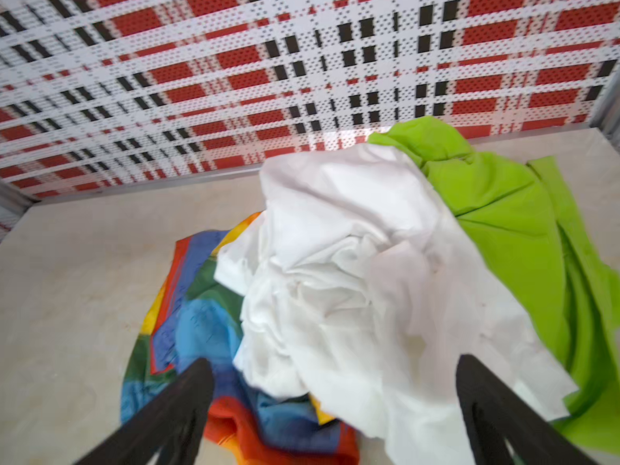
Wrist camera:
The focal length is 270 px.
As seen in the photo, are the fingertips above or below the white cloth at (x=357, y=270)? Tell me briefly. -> In the photo, the fingertips are below the white cloth at (x=357, y=270).
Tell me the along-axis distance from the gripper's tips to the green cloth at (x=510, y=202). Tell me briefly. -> Around 6.0 inches forward.
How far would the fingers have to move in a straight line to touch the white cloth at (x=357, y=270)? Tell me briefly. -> Something like 5.2 inches.
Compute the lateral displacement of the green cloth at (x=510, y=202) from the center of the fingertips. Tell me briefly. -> 6.2 inches to the right, approximately.
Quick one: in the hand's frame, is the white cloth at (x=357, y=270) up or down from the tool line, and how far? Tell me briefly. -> The gripper should go 1.9 inches down.
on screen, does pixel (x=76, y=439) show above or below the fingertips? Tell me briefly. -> In the picture, pixel (x=76, y=439) is below the fingertips.
